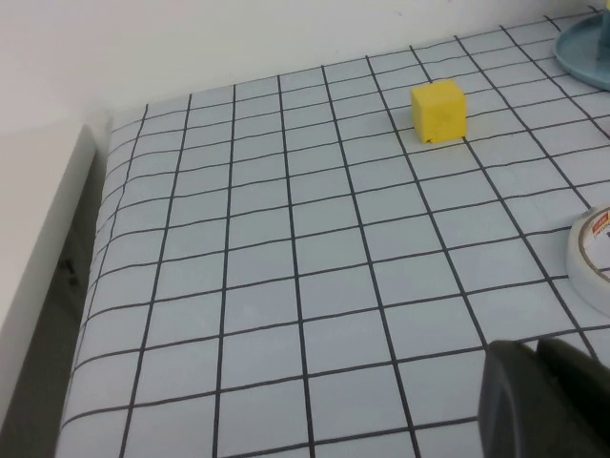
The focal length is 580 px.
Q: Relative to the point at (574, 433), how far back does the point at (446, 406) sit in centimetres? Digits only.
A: 20.5
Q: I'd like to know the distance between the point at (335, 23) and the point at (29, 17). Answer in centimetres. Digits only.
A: 29.3
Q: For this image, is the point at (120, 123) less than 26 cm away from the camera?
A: No.
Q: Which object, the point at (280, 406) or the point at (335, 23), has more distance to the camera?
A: point at (335, 23)
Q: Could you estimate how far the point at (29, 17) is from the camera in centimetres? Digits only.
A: 54.4
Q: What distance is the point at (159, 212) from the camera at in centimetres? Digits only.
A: 45.3
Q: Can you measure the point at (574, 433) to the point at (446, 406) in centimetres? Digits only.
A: 21.5
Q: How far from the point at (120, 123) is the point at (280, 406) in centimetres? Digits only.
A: 39.3
